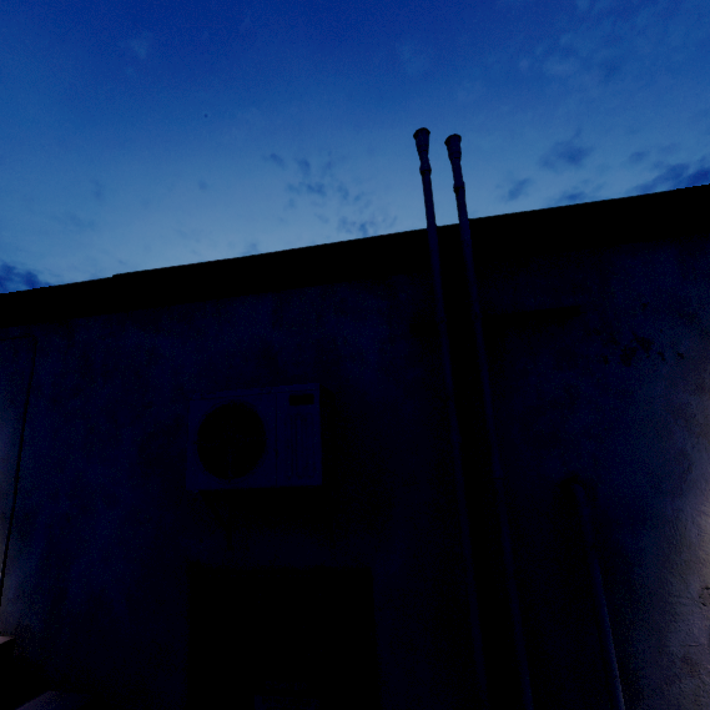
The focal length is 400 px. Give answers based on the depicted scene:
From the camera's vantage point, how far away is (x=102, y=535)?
2613mm

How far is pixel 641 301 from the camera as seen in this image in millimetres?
2364

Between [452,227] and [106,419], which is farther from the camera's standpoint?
[106,419]

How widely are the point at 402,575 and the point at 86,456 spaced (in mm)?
2308

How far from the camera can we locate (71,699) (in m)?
2.30

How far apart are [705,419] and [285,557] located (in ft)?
8.07

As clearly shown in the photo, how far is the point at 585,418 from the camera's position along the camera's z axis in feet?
7.43

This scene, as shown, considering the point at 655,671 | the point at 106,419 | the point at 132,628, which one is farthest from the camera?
the point at 106,419

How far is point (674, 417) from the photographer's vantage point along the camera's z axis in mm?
2188

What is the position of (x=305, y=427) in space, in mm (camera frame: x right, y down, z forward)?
(-271, 387, 2112)

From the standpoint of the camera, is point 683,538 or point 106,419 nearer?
point 683,538

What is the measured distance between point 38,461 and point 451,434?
2.94 metres

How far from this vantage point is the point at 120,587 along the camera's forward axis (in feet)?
8.22

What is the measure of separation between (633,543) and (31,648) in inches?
146

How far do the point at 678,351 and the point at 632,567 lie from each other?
1190 mm

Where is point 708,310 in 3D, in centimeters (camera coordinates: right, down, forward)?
(197, -25, 229)

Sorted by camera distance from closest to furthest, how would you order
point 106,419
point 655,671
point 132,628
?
point 655,671 < point 132,628 < point 106,419

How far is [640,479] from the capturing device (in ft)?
7.03

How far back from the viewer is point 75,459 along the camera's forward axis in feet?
9.15

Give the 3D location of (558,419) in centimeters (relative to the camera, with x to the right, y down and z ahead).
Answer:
(115, 37, 229)

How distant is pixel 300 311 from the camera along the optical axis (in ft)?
9.03

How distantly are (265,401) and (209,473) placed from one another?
0.50 m

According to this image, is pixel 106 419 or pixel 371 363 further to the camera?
pixel 106 419
